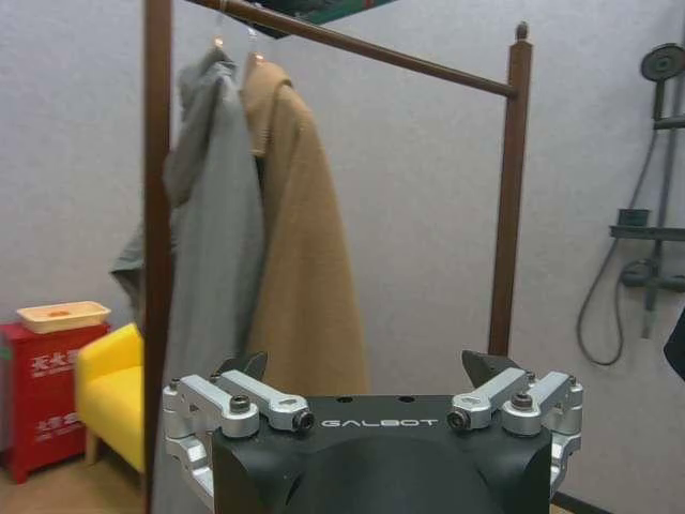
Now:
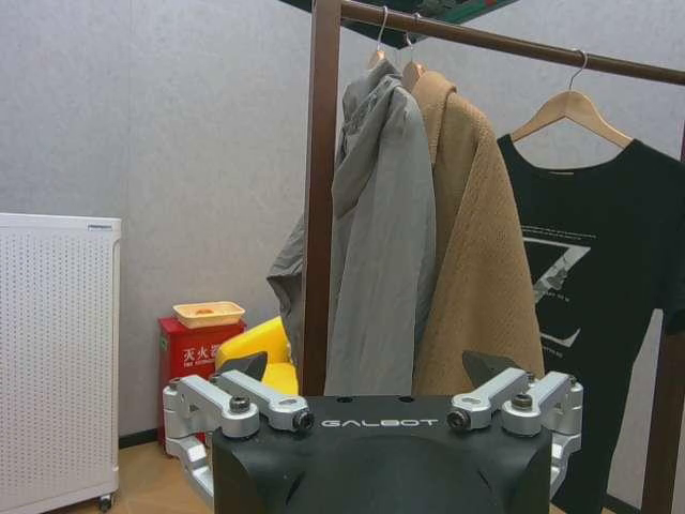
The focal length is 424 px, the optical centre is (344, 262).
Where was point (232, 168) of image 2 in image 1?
[89, 154]
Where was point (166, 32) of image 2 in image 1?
out of view
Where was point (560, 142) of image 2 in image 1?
[422, 141]
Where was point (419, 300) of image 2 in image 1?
[245, 288]
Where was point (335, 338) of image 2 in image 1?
[171, 332]
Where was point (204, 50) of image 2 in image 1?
[47, 17]
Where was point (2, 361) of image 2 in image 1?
out of view
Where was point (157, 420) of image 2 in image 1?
[0, 442]
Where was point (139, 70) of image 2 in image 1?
out of view
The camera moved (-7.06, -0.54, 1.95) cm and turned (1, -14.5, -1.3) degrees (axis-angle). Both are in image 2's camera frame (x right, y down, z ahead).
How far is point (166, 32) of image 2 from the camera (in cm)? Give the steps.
Match in image 1: out of view, so can't triangulate
Estimated depth ~ 186.1 cm
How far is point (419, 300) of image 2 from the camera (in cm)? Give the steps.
Match in image 1: (245, 288)
Lens distortion: small
With the camera's turn undone = (245, 288) rotated by (-1, 14.5, 1.3) degrees = (353, 294)
Parallax in x = 353 - 419 = -66 px
Pixels from centre = 353 - 344 = 9 px
Depth = (focal length * move right - pixels from centre * move ahead) / parallax = (424 * (-7.06) - 9 * 1.95) / (-66) = (-2993.44 - 17.55) / (-66) = -3010.99 / (-66) = 45.6 cm
